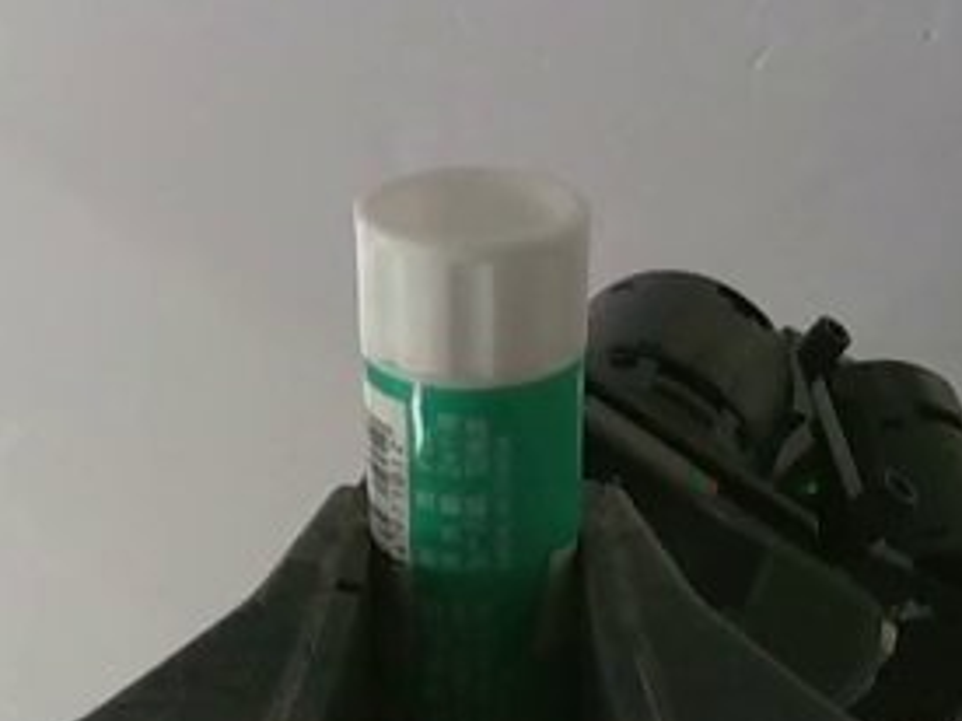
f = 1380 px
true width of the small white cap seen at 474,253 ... 2 centimetres
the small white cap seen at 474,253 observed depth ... 11 centimetres
